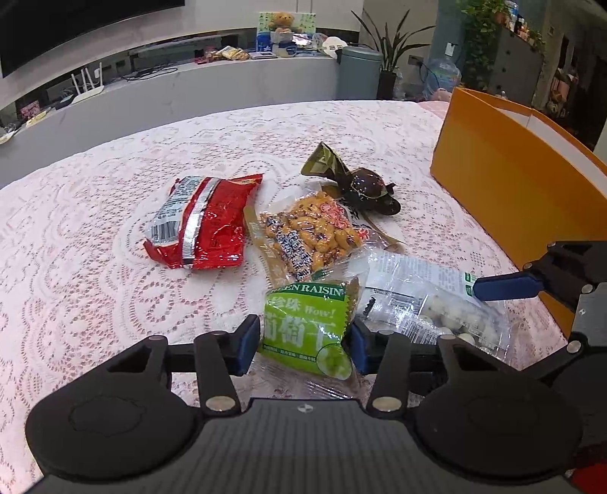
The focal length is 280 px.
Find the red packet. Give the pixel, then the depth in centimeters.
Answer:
(206, 224), 20.2 centimeters

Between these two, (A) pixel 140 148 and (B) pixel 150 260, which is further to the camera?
(A) pixel 140 148

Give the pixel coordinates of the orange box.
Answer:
(508, 171)

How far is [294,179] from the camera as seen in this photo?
28.8 centimetres

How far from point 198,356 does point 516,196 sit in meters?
0.276

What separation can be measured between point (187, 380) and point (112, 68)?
5.936ft

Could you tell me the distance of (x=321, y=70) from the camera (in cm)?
144.9

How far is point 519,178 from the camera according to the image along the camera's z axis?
19.8 centimetres

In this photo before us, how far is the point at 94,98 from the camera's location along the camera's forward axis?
100.8 cm

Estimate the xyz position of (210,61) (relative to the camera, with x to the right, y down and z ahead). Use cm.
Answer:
(-54.8, -110.1, 128.7)

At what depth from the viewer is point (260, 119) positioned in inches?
15.57

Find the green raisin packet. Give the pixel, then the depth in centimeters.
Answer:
[309, 328], 12.5 centimeters

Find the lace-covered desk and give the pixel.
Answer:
(114,171)

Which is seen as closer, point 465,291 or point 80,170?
point 465,291

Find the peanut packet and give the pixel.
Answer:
(315, 231)

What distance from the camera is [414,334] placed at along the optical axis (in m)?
0.153

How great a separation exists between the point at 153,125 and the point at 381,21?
5.490ft

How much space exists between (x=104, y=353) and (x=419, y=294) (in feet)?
0.712

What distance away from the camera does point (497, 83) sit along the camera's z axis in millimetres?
1868

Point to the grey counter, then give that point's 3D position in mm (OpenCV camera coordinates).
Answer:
(189,87), at (-621, -889, 1240)

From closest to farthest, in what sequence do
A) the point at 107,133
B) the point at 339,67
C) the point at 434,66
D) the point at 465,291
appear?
the point at 465,291
the point at 107,133
the point at 339,67
the point at 434,66

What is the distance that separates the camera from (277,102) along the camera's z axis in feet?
4.985

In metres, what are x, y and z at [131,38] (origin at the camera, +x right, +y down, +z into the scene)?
(-1.002, -1.235, 1.037)
